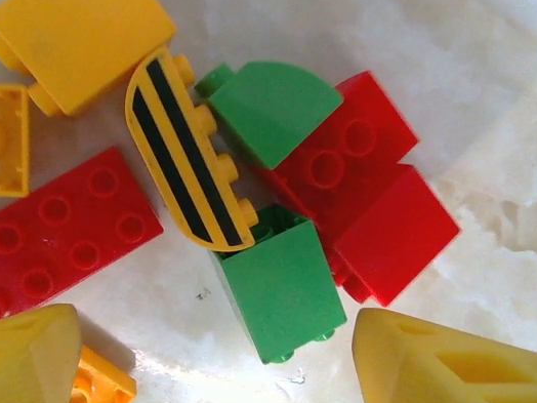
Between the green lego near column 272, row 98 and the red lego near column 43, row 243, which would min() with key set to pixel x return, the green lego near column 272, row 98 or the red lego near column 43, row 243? The red lego
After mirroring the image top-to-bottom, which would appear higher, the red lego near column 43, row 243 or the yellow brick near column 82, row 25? The red lego
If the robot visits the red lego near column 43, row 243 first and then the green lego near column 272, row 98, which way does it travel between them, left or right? Right
